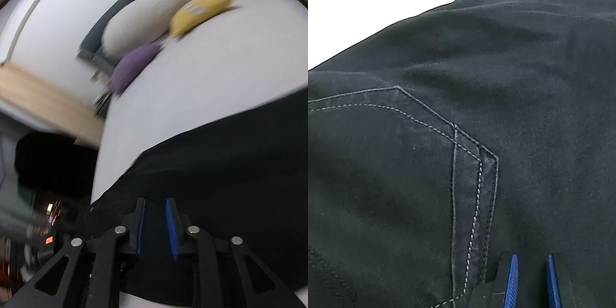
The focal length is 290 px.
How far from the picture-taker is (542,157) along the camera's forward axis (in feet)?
0.442

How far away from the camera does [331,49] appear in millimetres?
280

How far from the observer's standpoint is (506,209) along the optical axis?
0.128 m

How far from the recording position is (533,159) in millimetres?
135

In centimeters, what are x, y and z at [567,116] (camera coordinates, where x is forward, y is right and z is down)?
(14.3, 5.4, -2.1)

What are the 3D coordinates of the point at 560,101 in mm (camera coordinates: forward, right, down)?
(147, 51, -29)

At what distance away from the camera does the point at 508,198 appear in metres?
0.129

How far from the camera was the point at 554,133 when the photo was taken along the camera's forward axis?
13.9 cm

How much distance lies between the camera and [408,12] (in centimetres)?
29.9

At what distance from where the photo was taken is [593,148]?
13.3 cm

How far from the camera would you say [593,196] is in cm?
12.3

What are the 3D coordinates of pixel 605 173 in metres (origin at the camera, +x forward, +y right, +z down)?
(0.126, 0.069, 0.008)
